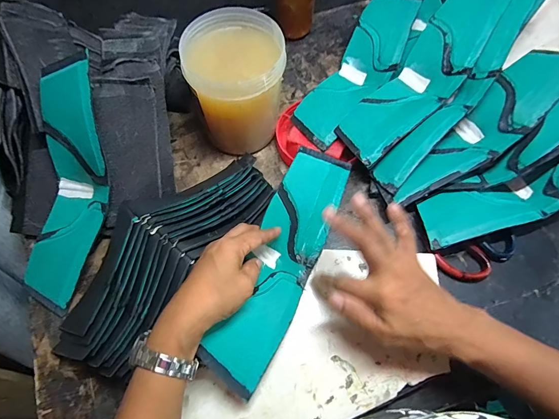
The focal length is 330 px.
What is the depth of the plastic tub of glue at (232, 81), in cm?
43.2
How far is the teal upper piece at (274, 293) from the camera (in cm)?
36.6
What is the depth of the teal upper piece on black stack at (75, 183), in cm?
40.8
